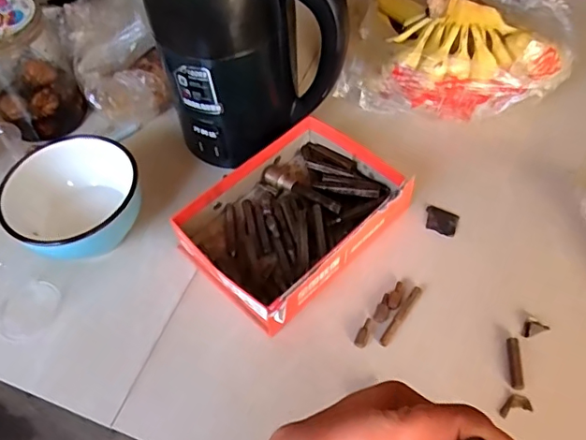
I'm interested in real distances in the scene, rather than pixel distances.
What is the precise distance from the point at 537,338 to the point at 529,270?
0.232 ft

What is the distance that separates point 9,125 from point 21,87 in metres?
0.074

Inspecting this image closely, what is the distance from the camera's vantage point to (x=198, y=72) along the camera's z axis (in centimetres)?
52.0

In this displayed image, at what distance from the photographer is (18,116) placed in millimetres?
649

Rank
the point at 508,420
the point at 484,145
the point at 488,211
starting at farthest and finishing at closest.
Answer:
the point at 484,145 → the point at 488,211 → the point at 508,420

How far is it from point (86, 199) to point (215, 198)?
0.528ft

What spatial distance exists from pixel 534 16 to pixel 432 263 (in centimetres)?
32.0

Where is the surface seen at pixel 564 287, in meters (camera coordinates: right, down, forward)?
(0.263, 0.066, 0.507)

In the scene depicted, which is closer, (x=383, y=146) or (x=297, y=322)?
(x=297, y=322)

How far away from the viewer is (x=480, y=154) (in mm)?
620

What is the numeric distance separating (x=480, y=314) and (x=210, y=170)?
0.345m

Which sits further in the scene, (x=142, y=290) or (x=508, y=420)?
(x=142, y=290)

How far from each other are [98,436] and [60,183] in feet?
1.700

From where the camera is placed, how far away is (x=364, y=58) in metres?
0.642

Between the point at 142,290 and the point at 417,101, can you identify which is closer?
the point at 142,290

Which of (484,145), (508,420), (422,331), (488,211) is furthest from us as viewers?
(484,145)

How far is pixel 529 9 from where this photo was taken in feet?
1.985

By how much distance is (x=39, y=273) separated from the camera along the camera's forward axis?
55.3 cm

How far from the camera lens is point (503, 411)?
1.486 feet

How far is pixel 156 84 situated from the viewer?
65.4 centimetres

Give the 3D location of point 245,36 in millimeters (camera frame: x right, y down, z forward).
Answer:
(-46, -178, 511)

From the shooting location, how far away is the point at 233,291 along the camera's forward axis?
50.4 cm

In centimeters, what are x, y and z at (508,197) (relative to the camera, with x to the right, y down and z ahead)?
(23.7, -2.5, 57.6)
